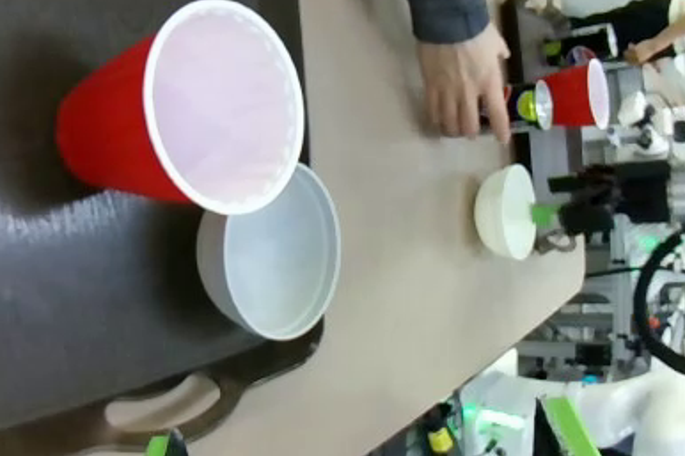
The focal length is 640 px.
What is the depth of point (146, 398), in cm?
39.0
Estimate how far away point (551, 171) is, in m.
0.959
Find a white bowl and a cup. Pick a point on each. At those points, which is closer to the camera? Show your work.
White bowl: pixel (268, 261), depth ≈ 44.4 cm
Cup: pixel (194, 117), depth ≈ 34.6 cm
Compare the depths: 34.6 < 44.4
Closer: cup
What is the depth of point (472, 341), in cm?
75.3
